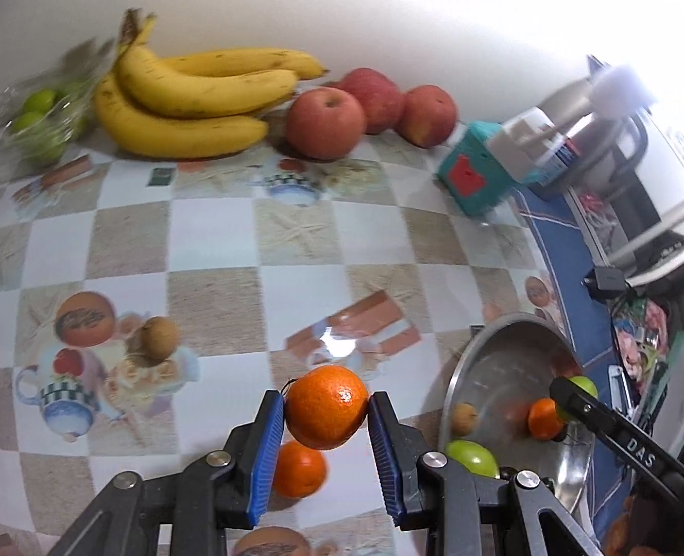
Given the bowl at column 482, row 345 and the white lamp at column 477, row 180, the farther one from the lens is the white lamp.
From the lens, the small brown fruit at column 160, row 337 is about 16cm away.
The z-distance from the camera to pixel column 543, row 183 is 42cm.
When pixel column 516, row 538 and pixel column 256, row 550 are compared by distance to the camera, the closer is pixel column 516, row 538.
